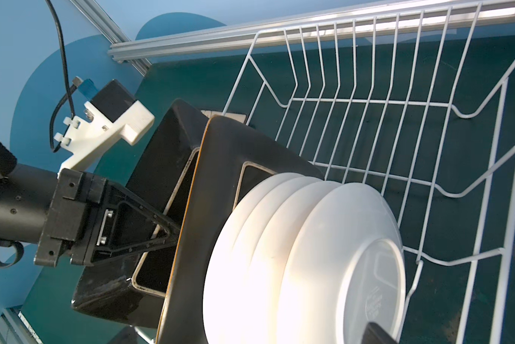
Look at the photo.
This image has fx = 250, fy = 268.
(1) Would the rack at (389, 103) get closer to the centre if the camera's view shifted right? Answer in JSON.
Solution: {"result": "yes"}
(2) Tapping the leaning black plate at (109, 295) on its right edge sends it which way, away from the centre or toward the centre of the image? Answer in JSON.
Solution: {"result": "away from the centre"}
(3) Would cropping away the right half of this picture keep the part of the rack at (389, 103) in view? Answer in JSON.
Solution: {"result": "no"}
